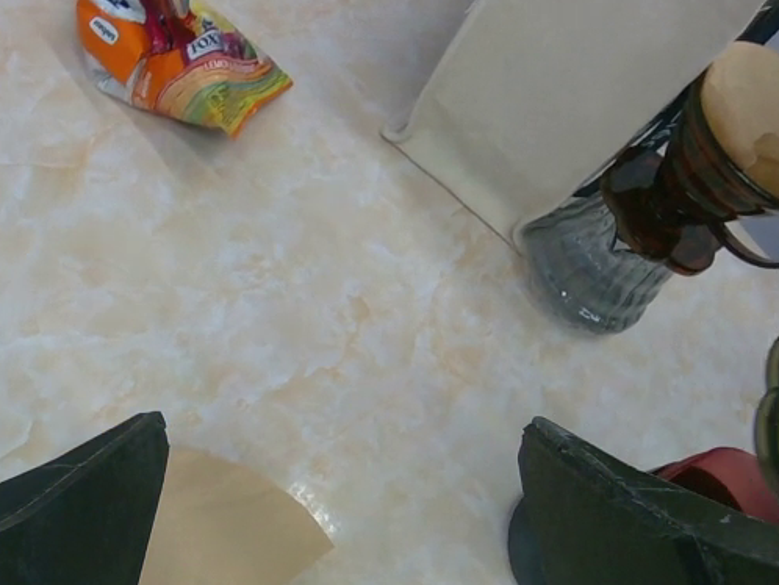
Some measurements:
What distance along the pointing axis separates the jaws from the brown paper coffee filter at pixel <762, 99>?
0.231 meters
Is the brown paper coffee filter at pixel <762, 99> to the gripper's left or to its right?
Right
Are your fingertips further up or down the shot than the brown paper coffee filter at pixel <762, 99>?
Down
